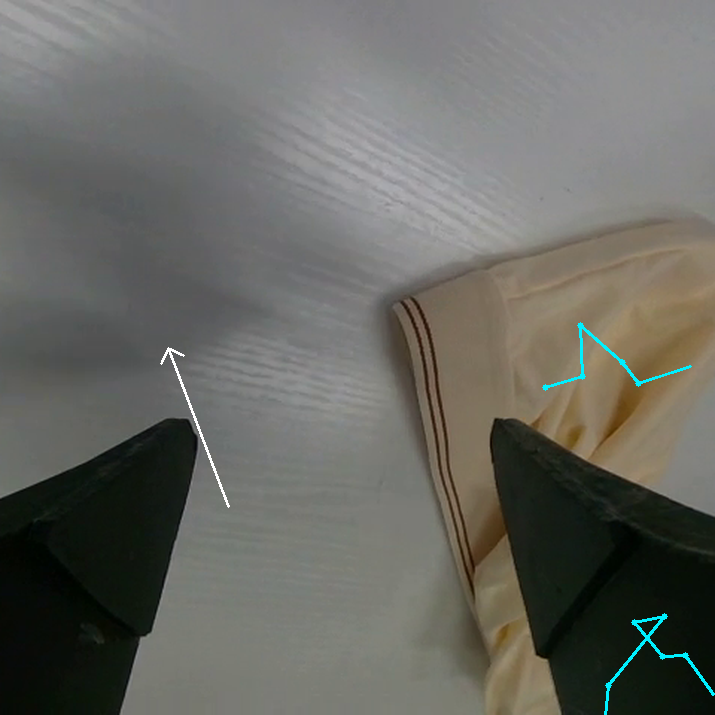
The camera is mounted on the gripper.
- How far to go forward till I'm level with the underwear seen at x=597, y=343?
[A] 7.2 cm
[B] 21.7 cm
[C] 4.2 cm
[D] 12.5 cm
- A
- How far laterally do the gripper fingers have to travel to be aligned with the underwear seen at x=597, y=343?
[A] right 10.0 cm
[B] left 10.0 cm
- A
